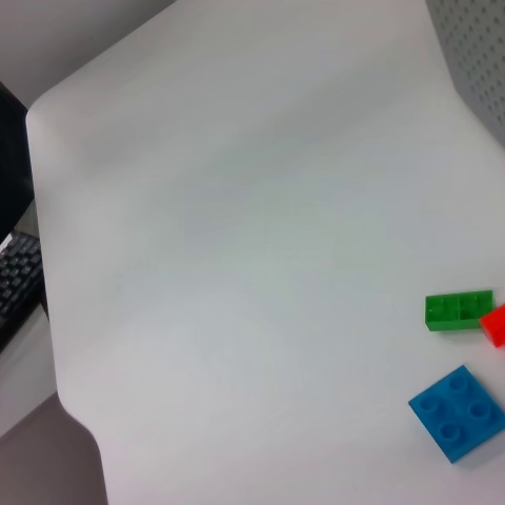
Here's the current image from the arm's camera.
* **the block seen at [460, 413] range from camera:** 11.0 in.
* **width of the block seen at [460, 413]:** 1.2 in.
